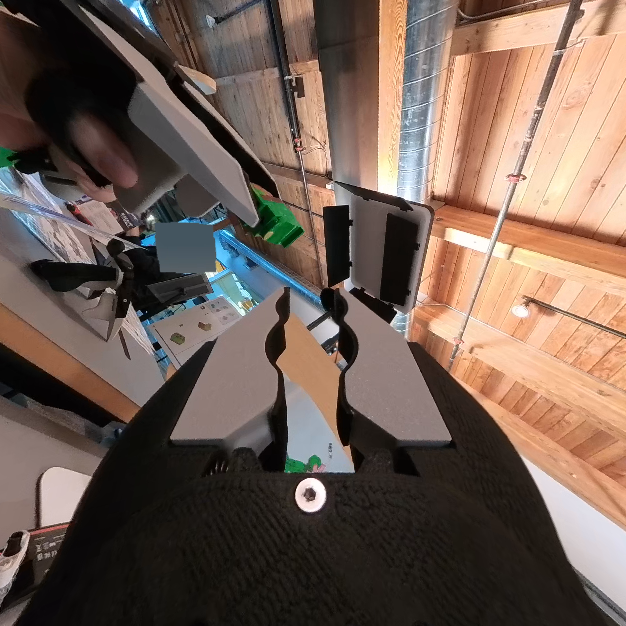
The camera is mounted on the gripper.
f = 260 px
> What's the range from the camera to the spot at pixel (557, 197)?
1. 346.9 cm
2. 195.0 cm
2. 195.0 cm
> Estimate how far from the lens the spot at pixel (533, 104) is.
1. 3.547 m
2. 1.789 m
2. 1.789 m
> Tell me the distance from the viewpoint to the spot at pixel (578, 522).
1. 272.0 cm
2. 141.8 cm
1. 272.0 cm
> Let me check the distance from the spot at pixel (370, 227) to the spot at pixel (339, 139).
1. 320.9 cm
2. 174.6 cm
2. 174.6 cm
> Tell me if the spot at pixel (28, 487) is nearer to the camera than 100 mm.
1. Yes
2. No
2. No
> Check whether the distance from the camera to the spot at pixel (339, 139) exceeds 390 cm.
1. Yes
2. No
2. No
